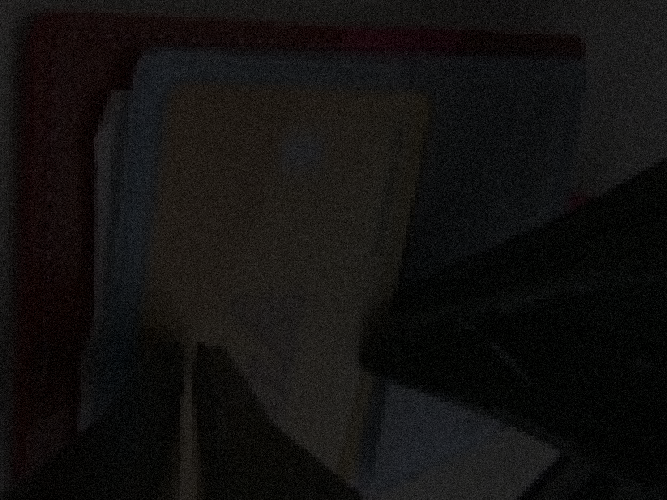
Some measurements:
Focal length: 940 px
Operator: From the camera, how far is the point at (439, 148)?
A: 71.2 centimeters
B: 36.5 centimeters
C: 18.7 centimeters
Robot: C
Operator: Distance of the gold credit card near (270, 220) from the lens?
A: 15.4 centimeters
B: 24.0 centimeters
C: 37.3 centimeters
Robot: A
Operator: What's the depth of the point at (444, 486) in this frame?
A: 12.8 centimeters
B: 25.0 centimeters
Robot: B
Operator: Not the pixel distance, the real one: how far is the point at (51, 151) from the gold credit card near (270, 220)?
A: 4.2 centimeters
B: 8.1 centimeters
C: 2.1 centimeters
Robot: A
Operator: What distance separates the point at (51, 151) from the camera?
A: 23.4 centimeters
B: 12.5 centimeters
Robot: B
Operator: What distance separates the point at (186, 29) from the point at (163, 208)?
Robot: 2.7 centimeters
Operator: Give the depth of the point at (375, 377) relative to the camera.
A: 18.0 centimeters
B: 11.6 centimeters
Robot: A
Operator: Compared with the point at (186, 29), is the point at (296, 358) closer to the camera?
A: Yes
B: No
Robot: B
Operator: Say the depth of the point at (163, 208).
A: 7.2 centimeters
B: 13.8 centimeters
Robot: B
